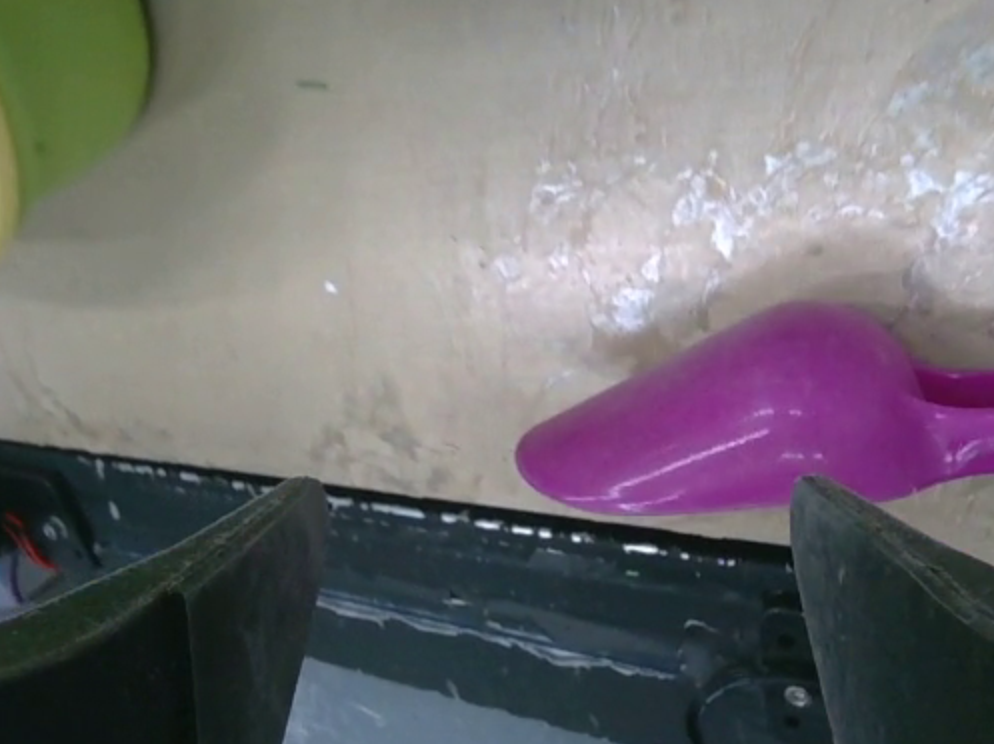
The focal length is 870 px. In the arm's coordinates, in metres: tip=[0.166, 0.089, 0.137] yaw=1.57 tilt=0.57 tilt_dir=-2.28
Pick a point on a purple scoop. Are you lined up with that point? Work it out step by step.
Purple scoop: pixel (795, 397)
Going straight down, the gripper lands at: (761, 244)
Offset right in the image ~ 0.025 m
Offset up in the image ~ -0.018 m
Image right, in the arm's axes = (cos(yaw), sin(yaw)) = (cos(1.57), sin(1.57)) = (0.001, 1.000)
Image up, in the arm's axes = (-sin(yaw), cos(yaw)) = (-1.000, 0.001)
Move = offset right * image right + offset up * image up = 0.025 * (0.001, 1.000) + (-0.018) * (-1.000, 0.001) = (0.018, 0.025) m
Target = tip + move = (0.166, 0.089) + (0.018, 0.025) = (0.184, 0.114) m
Length of the move = sqrt(0.018**2 + 0.025**2) = 0.031 m
Lined up (within 0.02 m)? 0.031 >= 0.02, so no
